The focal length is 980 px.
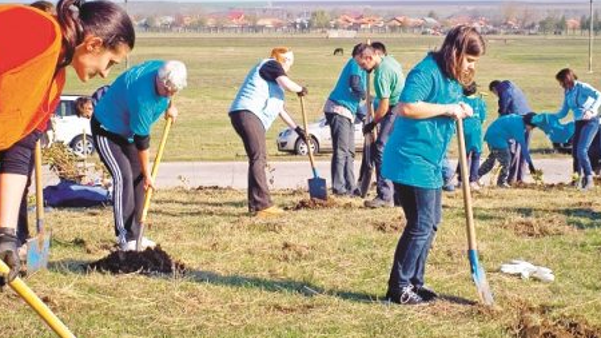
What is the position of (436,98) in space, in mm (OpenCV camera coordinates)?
(892, -466, 6409)

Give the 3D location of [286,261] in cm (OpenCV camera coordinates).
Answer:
(-12, 76, 810)

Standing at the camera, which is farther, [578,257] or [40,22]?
[578,257]

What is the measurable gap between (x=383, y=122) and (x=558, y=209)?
226cm

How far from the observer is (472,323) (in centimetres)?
613

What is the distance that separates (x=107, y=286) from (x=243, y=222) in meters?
3.02

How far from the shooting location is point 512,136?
1417cm

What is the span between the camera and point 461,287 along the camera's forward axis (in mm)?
7118

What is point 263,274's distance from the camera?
7582 mm

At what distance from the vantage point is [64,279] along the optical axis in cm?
722

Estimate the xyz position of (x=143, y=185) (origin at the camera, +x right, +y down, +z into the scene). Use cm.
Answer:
(-129, 13, 803)

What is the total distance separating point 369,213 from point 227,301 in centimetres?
412

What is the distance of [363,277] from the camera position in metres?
7.51

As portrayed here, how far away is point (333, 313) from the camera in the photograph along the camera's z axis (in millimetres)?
6402

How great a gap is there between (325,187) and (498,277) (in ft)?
13.9

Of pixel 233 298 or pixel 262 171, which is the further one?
pixel 262 171

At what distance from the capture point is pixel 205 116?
31.3 m

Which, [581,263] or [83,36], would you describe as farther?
[581,263]

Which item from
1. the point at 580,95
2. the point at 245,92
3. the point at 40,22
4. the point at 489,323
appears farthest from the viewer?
the point at 580,95

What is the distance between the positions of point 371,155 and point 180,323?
20.5 feet

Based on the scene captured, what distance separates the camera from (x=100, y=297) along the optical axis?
672 cm

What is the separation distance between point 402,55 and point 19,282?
72.8 m

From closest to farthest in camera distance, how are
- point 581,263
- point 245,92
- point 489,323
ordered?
point 489,323 < point 581,263 < point 245,92
